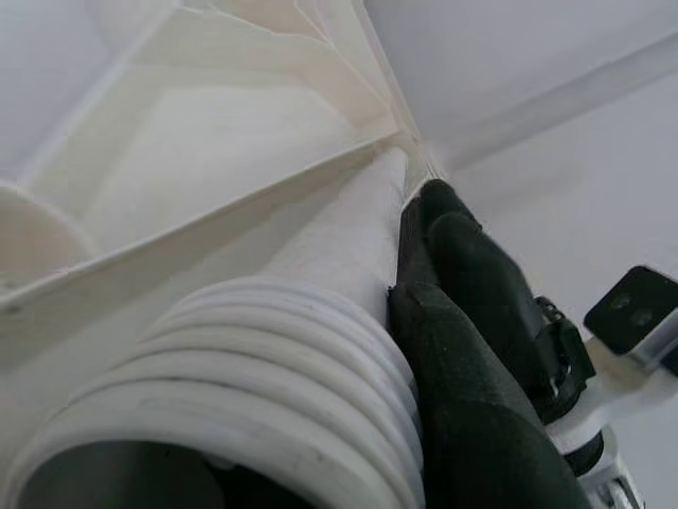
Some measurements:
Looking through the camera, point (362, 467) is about 6.1 cm away.
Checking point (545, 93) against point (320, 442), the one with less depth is point (320, 442).
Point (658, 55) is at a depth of 57.0 cm.
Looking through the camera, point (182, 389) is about 6.3 cm away.
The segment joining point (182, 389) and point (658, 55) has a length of 73.0 cm.
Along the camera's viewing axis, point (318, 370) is 6.8 cm out.
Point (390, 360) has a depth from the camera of 6.7 cm.
